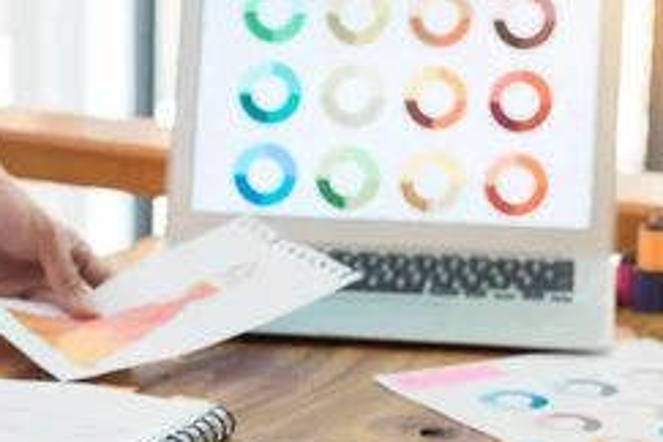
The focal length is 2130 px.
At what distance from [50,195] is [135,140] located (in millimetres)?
2589

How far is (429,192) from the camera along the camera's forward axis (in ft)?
6.09

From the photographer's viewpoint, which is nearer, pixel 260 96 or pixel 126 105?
pixel 260 96

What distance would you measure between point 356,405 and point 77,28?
11.5 ft

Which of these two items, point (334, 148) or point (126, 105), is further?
point (126, 105)

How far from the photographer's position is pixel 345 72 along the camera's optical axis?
1.86m

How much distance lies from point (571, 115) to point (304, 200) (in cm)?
24

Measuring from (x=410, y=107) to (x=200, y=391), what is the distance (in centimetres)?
38

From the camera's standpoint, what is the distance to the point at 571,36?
185cm

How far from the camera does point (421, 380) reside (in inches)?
64.8

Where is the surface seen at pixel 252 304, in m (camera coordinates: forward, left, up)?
(1.71, 0.06, -0.07)

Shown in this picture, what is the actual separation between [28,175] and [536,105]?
0.79 m

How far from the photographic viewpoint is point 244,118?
1.88m

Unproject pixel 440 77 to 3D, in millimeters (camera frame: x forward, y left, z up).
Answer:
(1850, -93, 123)

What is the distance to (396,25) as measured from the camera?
73.1 inches

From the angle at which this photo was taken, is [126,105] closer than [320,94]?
No

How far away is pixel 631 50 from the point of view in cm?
470

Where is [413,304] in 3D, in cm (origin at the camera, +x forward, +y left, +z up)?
(180, -7, -7)

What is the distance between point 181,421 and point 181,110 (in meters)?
0.48

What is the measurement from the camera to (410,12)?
6.09ft

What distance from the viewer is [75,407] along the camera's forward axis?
1.50 metres
